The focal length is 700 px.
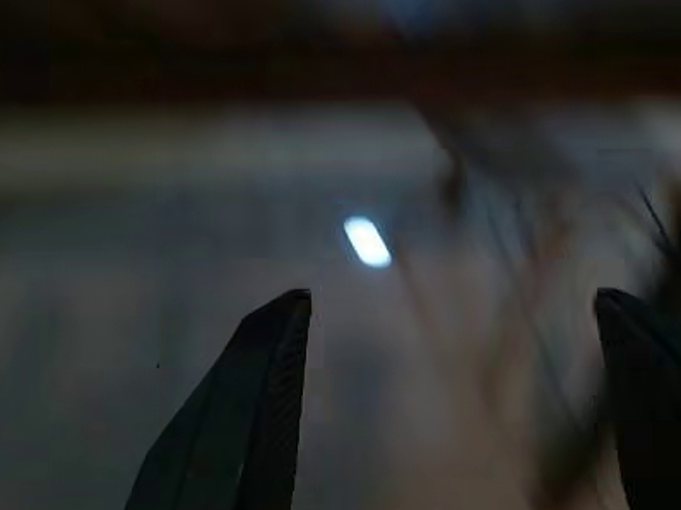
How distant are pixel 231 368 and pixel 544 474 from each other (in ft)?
3.005

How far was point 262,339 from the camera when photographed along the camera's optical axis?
0.094 metres

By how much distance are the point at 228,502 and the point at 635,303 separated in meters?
0.065

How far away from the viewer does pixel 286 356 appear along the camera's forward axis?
95mm

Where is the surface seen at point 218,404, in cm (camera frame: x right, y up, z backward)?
(-1.4, -1.7, -8.2)

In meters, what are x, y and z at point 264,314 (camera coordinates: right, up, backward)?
(-0.011, -0.009, -0.102)

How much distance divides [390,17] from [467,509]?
2.353 feet

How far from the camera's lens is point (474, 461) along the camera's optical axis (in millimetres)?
945

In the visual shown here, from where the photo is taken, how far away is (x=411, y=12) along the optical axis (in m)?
0.361

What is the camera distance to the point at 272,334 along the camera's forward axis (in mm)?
95

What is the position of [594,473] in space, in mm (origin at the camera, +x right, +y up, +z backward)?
(284, -244, -770)

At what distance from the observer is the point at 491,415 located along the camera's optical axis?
99.3 centimetres

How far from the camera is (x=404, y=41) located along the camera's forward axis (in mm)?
351

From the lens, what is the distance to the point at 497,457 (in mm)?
947

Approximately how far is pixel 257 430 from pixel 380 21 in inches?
12.17

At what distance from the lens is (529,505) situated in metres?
0.900

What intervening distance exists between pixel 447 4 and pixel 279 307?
12.31 inches
